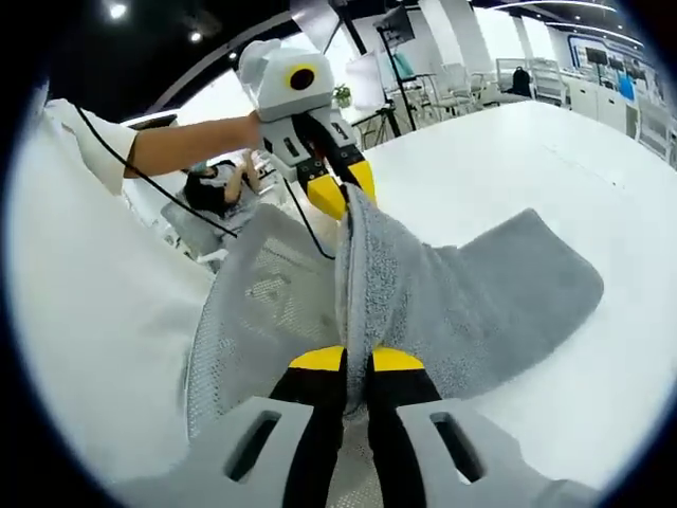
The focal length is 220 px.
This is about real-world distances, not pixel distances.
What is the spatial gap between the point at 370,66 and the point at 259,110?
79.0 cm

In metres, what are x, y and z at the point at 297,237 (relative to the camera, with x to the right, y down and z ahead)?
(-0.080, -0.015, 0.337)

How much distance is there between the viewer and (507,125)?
1.815ft

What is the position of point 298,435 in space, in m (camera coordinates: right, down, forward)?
(-0.014, 0.052, 0.044)

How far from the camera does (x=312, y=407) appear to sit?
0.187 ft

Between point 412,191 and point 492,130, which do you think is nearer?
point 412,191

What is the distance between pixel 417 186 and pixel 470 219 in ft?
0.557

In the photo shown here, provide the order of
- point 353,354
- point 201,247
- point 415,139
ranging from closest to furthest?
point 353,354
point 415,139
point 201,247

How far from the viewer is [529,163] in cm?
37.3

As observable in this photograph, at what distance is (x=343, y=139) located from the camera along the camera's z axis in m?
0.209

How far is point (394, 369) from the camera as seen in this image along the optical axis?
3.28 inches

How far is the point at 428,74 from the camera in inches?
55.99

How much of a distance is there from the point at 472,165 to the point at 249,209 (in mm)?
956

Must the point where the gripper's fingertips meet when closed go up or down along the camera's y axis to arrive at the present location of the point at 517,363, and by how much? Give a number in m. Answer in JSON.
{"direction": "down", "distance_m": 0.065}

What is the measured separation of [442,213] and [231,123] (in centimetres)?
37.6

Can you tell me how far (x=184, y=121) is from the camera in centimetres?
313.2

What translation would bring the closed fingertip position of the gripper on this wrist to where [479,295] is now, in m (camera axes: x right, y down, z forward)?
(0.141, 0.001, 0.100)

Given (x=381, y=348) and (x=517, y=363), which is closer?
(x=381, y=348)

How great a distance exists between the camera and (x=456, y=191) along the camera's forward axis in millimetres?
407

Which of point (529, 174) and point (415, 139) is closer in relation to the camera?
point (529, 174)

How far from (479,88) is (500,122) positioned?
9.984ft

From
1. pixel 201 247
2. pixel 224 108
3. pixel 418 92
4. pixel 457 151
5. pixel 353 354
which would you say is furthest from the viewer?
pixel 224 108

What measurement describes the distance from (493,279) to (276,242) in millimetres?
295

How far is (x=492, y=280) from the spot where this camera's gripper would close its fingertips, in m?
0.200

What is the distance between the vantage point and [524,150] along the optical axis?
0.415 metres

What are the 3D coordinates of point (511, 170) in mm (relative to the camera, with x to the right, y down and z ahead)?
(358, -170, 381)

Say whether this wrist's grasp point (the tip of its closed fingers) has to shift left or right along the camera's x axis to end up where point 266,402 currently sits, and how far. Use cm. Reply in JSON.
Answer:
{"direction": "left", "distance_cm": 3.9}
